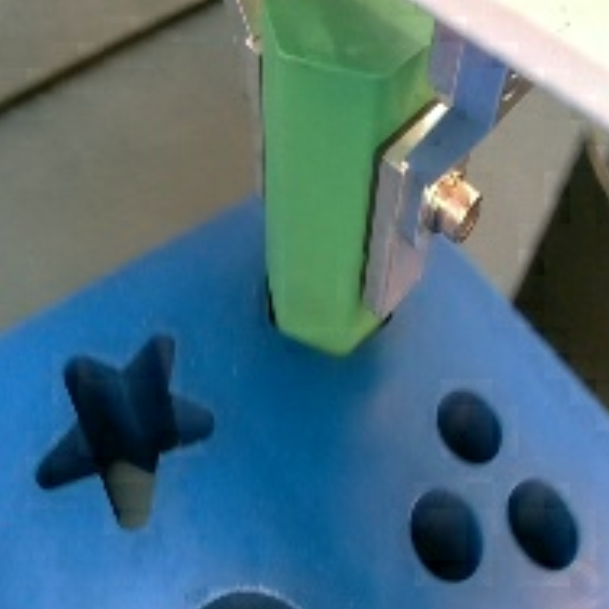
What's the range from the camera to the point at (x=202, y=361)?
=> Roughly 156 mm from the viewpoint.
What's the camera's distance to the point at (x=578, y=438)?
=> It's about 142 mm away.
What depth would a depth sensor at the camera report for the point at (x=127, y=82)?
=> It's 302 mm away.
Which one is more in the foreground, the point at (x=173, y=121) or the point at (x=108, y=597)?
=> The closer one is the point at (x=108, y=597).
